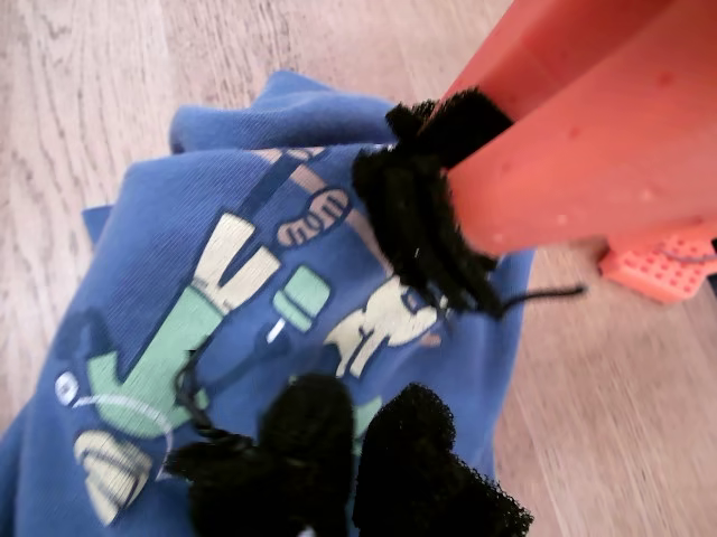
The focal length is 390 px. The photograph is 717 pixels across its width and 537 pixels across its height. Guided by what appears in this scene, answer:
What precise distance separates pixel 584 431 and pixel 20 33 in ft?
1.04

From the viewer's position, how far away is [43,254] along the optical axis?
0.494ft

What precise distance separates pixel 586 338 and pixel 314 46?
0.709ft

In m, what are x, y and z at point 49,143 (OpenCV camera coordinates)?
(-0.131, -0.052, 0.164)

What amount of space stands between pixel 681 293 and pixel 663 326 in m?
0.02

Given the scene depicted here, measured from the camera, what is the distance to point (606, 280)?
213 millimetres

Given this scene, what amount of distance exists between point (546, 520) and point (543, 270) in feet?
0.38

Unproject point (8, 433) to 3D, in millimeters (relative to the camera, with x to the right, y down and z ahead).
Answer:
(-111, 53, 121)

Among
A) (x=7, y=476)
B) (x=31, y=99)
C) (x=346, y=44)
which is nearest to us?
(x=7, y=476)

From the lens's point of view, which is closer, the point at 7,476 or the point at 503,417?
the point at 7,476

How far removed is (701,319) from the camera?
22.6 cm

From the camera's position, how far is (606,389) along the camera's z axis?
190 mm

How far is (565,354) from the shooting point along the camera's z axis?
0.19 meters

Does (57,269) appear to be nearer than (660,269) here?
Yes

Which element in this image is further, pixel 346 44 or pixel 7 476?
pixel 346 44

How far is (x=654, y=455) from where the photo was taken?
0.19 meters

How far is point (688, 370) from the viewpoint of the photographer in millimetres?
211

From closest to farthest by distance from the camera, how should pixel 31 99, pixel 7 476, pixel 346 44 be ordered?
pixel 7 476
pixel 31 99
pixel 346 44

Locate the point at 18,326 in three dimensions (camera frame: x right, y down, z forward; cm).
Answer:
(-12.4, 2.2, 14.1)

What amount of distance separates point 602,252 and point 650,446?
10.0 cm

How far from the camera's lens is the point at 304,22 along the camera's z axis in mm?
226

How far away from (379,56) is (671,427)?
25.7cm

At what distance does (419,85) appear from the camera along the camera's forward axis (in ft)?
0.78
